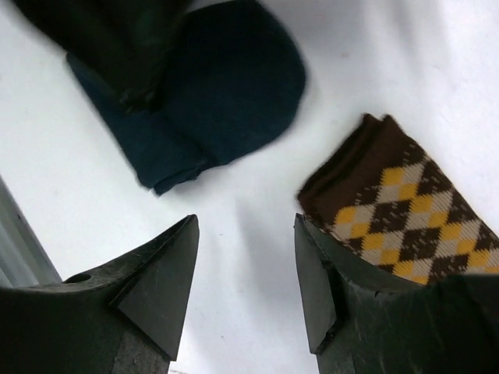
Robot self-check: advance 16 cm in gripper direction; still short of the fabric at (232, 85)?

No

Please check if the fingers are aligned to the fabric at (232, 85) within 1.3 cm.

No

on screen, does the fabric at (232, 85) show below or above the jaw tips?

Above

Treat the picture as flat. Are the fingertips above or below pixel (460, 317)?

Above

